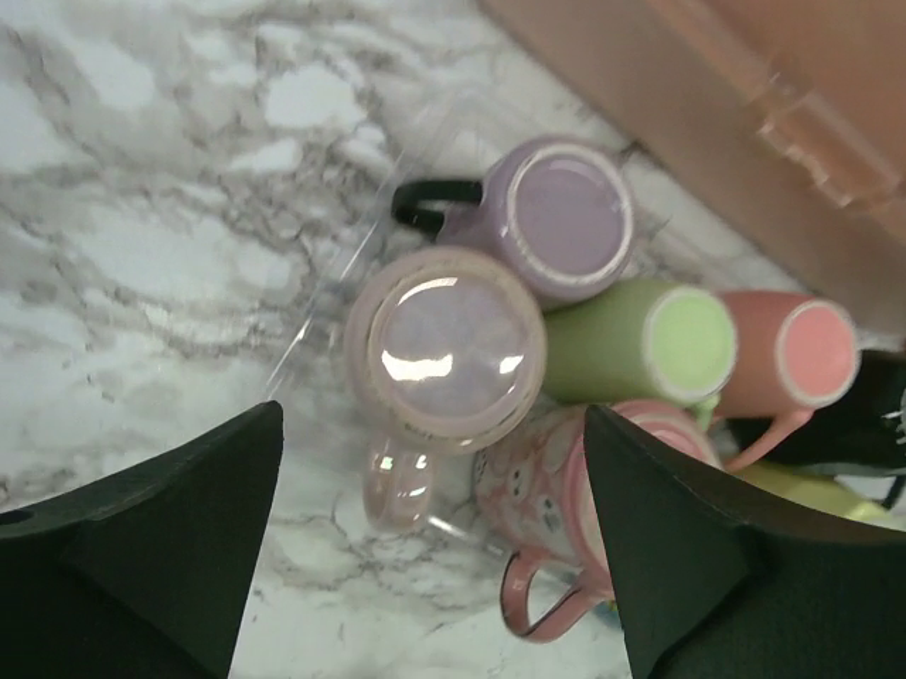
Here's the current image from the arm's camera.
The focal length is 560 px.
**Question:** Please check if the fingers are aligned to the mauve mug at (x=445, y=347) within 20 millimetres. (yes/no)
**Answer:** No.

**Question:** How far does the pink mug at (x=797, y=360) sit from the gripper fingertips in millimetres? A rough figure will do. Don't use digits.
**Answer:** Two hundred thirty-three millimetres.

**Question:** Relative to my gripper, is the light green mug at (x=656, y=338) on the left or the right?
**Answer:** Right.

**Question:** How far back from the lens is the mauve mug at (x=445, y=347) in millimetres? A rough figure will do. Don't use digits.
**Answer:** Two hundred twenty-one millimetres.

